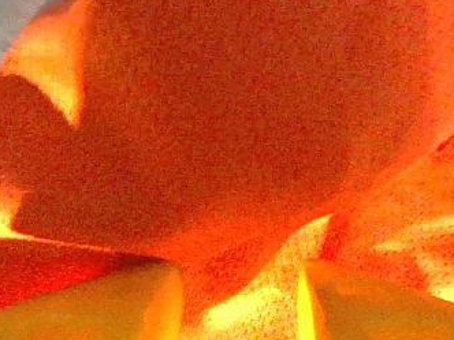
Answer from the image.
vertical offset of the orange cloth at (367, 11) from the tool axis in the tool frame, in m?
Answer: up: 0.05 m
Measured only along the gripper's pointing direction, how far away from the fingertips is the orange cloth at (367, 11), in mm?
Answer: 5 mm
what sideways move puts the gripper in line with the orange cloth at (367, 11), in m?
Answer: right: 0.02 m
